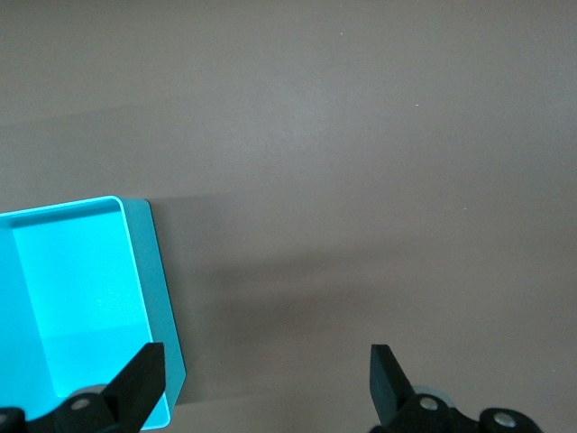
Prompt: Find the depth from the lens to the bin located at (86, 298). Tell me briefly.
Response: Maybe 21.8 inches.

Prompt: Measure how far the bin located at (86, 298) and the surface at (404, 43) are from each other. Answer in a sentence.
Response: I get 24.6 inches.

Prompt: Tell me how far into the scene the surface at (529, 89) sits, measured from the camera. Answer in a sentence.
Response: The depth is 20.2 inches.

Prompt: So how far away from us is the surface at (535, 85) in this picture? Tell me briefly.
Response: Depth: 20.2 inches.

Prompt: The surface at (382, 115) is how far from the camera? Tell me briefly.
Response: Roughly 20.4 inches from the viewpoint.

